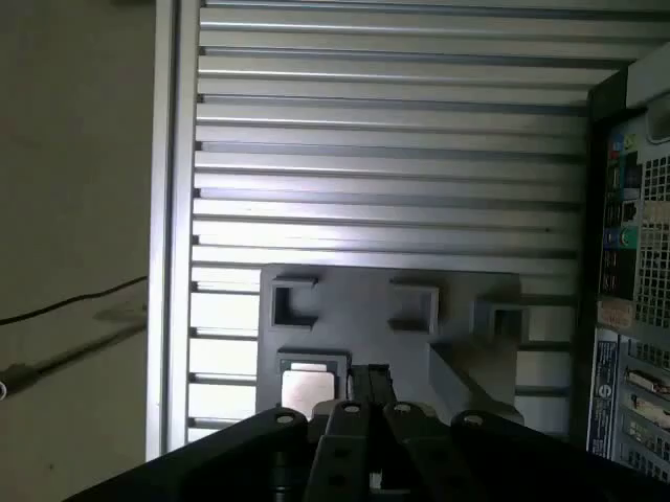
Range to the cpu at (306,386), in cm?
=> Somewhere near 33.2 centimetres.
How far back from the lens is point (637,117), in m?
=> Approximately 0.293 metres.
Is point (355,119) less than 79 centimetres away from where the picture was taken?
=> Yes.
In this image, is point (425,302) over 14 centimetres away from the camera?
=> Yes.
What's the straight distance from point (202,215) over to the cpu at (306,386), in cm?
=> ~16.7 centimetres
